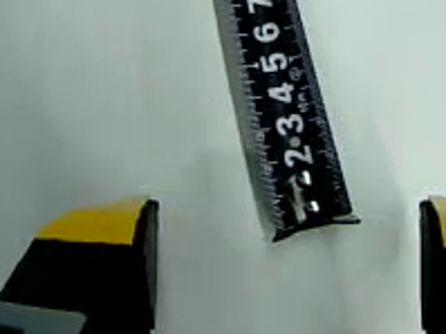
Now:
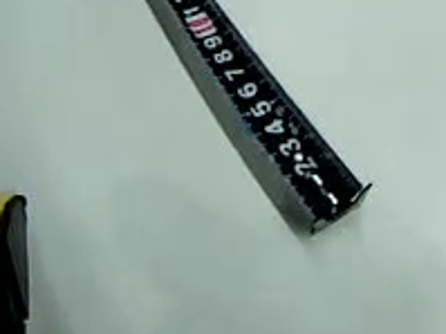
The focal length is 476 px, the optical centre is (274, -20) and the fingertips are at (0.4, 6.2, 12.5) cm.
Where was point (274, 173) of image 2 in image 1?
[259, 152]
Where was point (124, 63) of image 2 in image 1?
out of view
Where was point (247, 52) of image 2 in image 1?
out of view
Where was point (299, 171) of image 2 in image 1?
[288, 160]
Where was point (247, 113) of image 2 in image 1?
[255, 64]
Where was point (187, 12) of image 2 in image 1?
out of view
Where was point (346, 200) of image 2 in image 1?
[327, 215]
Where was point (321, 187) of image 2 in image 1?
[304, 192]
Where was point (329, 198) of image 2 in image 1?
[309, 207]
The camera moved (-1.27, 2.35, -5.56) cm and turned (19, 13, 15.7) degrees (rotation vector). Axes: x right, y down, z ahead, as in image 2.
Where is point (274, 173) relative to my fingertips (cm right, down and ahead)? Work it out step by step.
Match in image 1: (259, 152)
Lens distortion: significant, but it mostly cancels in the depth
Without the rotation = (259, 152) rotated by (-19, -13, -15.7) degrees = (218, 383)
Shift in y = 383 - 173 = 210 px
Pixels from centre = 383 - (-20) = 403 px
Depth = (focal length × move down - pixels from centre × move ahead) / shift = (476 × 2.35 - 403 × (-5.56)) / 210 = (1118.6 - (-2240.68)) / 210 = 3359.28 / 210 = 16.0 cm
Right of the camera ≈ 0.0 cm
Down from the camera ≈ 6.9 cm
From the fingertips = (right, down, depth) - fingertips = (0.0, 6.9, 16.0) - (0.4, 6.2, 12.5) = (-0.4, 0.7, 3.5) cm
If I closed now, would that point be between the fingertips? no
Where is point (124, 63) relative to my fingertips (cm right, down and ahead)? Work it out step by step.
Match in image 1: out of view, so can't triangulate
Depth ≈ 21.2 cm
Right of the camera ≈ -7.0 cm
Down from the camera ≈ 3.9 cm
From the fingertips = (right, down, depth) - fingertips = (-7.0, 3.9, 21.2) - (0.4, 6.2, 12.5) = (-7.4, -2.3, 8.7) cm
If I closed now, would that point be between the fingertips? no
